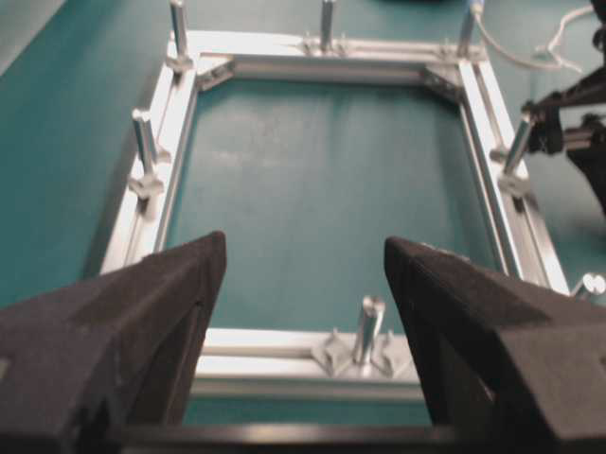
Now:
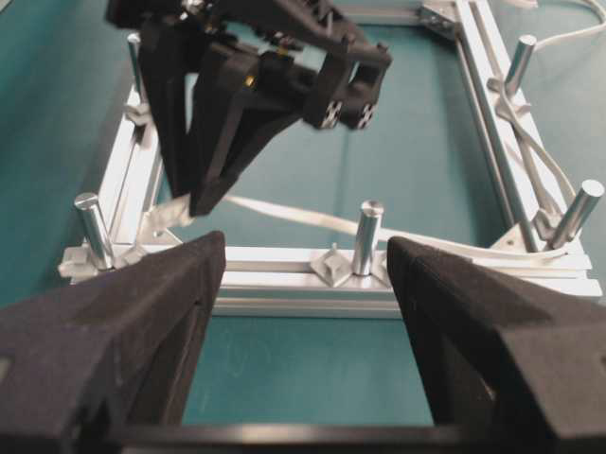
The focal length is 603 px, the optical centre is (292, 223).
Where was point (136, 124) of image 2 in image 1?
[139, 197]
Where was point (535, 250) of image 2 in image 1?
hidden
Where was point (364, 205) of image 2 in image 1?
[365, 301]
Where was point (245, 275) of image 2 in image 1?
[246, 362]
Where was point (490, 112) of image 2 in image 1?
[492, 182]
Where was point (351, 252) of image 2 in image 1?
[352, 337]
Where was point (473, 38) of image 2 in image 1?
[476, 103]
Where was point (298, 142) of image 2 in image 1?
[299, 210]
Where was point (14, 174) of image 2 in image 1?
[18, 244]
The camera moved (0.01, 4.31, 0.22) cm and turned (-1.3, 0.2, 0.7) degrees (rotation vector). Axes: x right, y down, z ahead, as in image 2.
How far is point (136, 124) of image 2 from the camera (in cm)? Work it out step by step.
Same point in image 1: (139, 197)
Lens distortion: small
Corrected for the turn = (139, 197) rotated by (1.3, -0.2, -0.7) degrees = (136, 185)
Shift in y = 185 − 124 = 61 px
Pixels from centre = 185 − 223 = -38 px
Depth = (focal length × move down − pixels from centre × move ahead) / shift = (603 × 4.31 − (-38) × 0.22) / 61 = (2598.93 − (-8.36)) / 61 = 2607.29 / 61 = 42.7 cm
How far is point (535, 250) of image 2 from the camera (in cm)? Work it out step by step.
Same point in image 1: hidden, so can't triangulate
Estimated depth ≈ 37.2 cm
